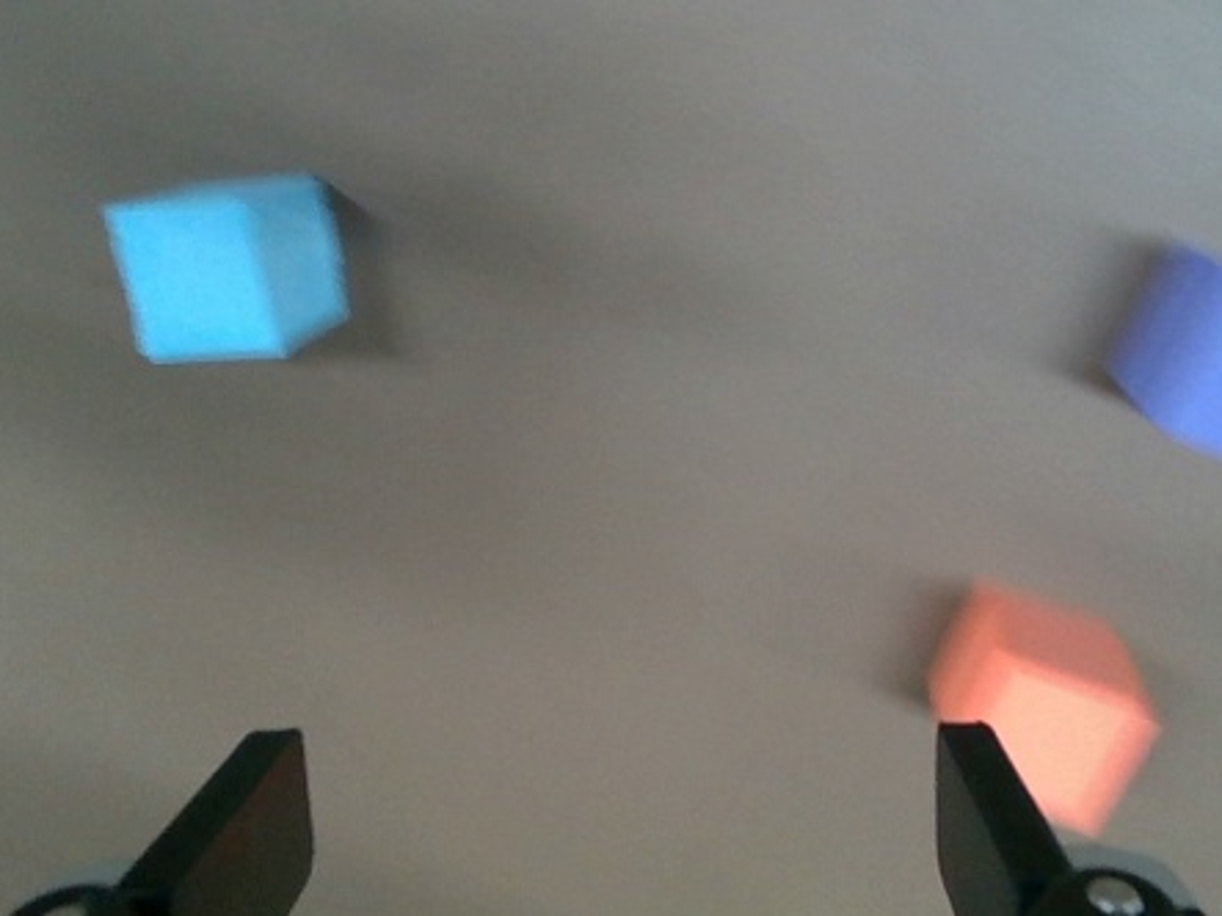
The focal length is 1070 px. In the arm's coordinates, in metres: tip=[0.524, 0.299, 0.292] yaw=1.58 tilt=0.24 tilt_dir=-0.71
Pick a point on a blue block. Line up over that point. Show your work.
Blue block: pixel (230, 269)
Spot straight below the gripper: (771, 297)
Gap right in the image ≈ -0.196 m
Gap up in the image ≈ 0.023 m
Image right, in the arm's axes = (cos(yaw), sin(yaw)) = (cos(1.58), sin(1.58)) = (-0.009, 1.000)
Image up, in the arm's axes = (-sin(yaw), cos(yaw)) = (-1.000, -0.009)
Move = gap right × image right + gap up × image up = -0.196 × (-0.009, 1.000) + 0.023 × (-1.000, -0.009) = (-0.021, -0.196) m
New position = tip + move = (0.524, 0.299) + (-0.021, -0.196) = (0.503, 0.103) m
Distance to move = √((-0.021)² + (-0.196)²) = 0.197 m
Lined up already (within 0.02 m)? 0.197 ≥ 0.02, so no
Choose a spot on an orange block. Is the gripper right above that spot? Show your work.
Orange block: pixel (1033, 669)
Spot straight below the gripper: (771, 297)
Gap right in the image ≈ 0.108 m
Gap up in the image ≈ -0.134 m
Image right, in the arm's axes = (cos(yaw), sin(yaw)) = (cos(1.58), sin(1.58)) = (-0.009, 1.000)
Image up, in the arm's axes = (-sin(yaw), cos(yaw)) = (-1.000, -0.009)
Move = gap right × image right + gap up × image up = 0.108 × (-0.009, 1.000) + (-0.134) × (-1.000, -0.009) = (0.133, 0.109) m
New position = tip + move = (0.524, 0.299) + (0.133, 0.109) = (0.657, 0.408) m
Distance to move = √(0.133² + 0.109²) = 0.172 m
Lined up (within 0.02 m)? 0.172 ≥ 0.02, so no
